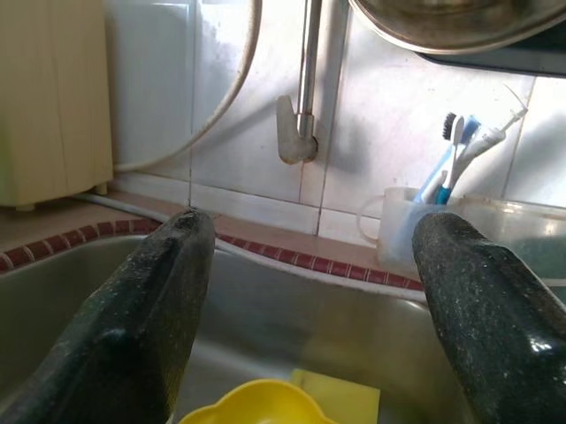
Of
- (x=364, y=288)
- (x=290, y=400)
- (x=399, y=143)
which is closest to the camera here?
(x=290, y=400)

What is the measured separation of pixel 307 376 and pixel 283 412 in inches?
3.45

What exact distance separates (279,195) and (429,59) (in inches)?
9.10

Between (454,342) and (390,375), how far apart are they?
1.054 ft

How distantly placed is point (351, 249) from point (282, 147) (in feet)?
0.496

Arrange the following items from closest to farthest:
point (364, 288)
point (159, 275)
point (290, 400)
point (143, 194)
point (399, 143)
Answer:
point (159, 275), point (290, 400), point (364, 288), point (399, 143), point (143, 194)

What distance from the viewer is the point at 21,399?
0.048m

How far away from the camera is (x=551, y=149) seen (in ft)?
1.165

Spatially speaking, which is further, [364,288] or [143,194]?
[143,194]

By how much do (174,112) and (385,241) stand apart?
12.91 inches

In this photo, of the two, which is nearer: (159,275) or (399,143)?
(159,275)

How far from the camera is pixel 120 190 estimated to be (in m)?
0.549

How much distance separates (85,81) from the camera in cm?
44.8

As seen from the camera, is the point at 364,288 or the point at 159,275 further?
the point at 364,288

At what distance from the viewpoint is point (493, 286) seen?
66 mm

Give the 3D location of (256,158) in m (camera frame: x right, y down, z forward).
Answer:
(-0.034, -0.063, 0.466)

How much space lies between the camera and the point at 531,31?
292mm

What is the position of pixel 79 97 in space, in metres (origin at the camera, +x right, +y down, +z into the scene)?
(-0.255, -0.136, 0.443)

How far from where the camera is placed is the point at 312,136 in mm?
413

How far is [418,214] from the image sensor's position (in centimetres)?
34.6

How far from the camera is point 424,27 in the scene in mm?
321

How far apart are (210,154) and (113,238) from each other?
164mm

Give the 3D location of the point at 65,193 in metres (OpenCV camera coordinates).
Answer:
(-0.271, -0.017, 0.440)
